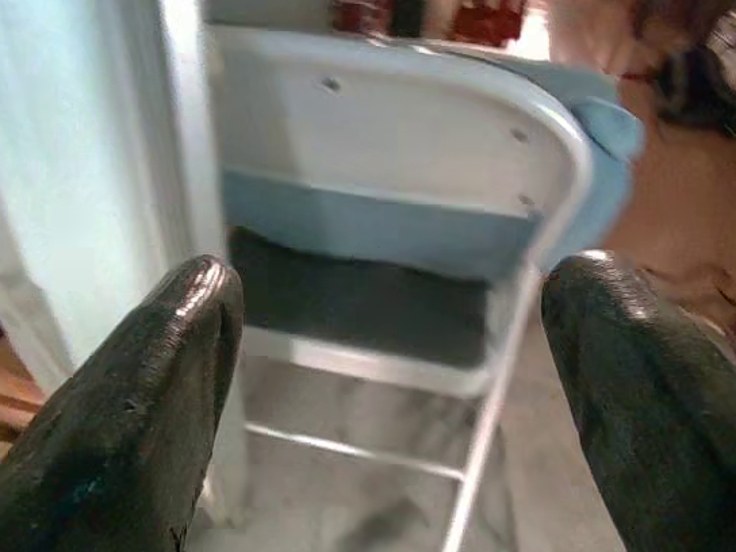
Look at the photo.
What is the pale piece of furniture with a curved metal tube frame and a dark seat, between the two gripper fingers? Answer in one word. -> Chair
I'm trying to tell which is farther from the camera, pixel <564, 326> or pixel <639, 482>. Answer in a sentence. -> Of pixel <564, 326> and pixel <639, 482>, the camera is farther from pixel <564, 326>.
Is the camera more than 100cm away from the blue cloth located at <605, 149>? -> no
Looking at this photo, would you say pixel <34, 138> is nearer to the camera than pixel <302, 329>? -> yes
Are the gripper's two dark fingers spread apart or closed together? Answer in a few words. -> Spread apart
Camera distance of pixel <183, 196>? Tell me briefly. -> The z-distance from the camera to pixel <183, 196> is 34.1cm.
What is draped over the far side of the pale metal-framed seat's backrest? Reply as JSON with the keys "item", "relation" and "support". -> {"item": "light blue cloth", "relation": "draped over", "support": "chair backrest"}
